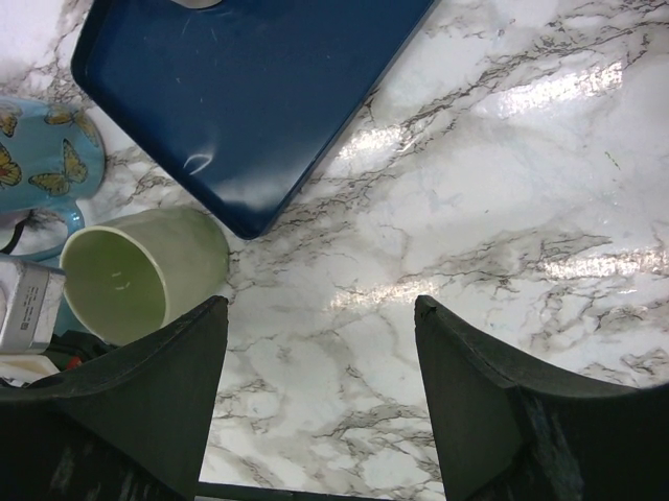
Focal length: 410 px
how far away is the spot at (39, 32) from the camera in this shot
Reply in plain English. Answer: Estimated at 349 mm.
how far away is the spot at (78, 306) from the camera in this shot
Reply in plain English. Answer: Estimated at 286 mm.
how far away is the spot at (414, 209) from the camera in this shot
Reply in plain English. Answer: Estimated at 284 mm.
how far away is the spot at (370, 426) from the camera in this shot
Reply in plain English. Answer: Estimated at 341 mm.
